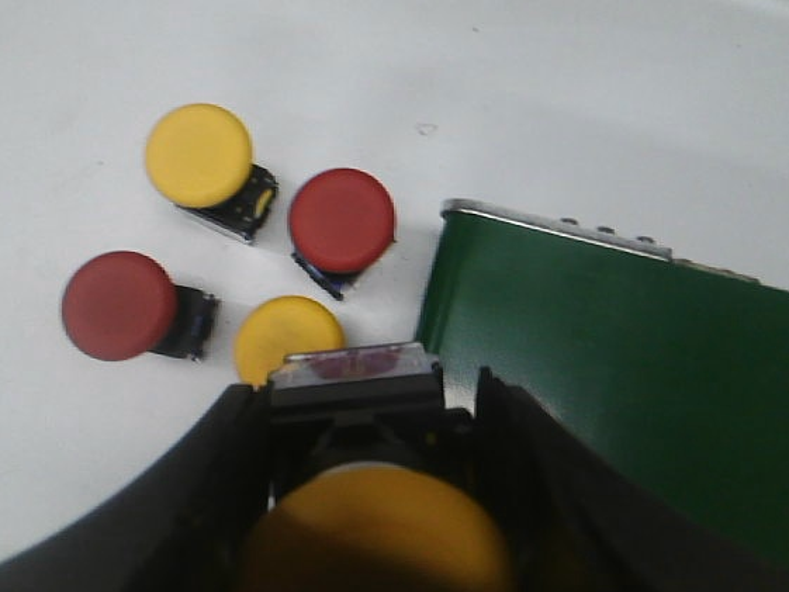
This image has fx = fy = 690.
### Sorting by position in the frame with the lowest in the image listed first, which of the yellow button @ [197, 148] or the red button @ [120, 303] comes first?
the red button

### In standard image coordinates, where y grows downward, which of the red button @ [120, 303] or the yellow button @ [197, 148] has the smaller y value?
the yellow button

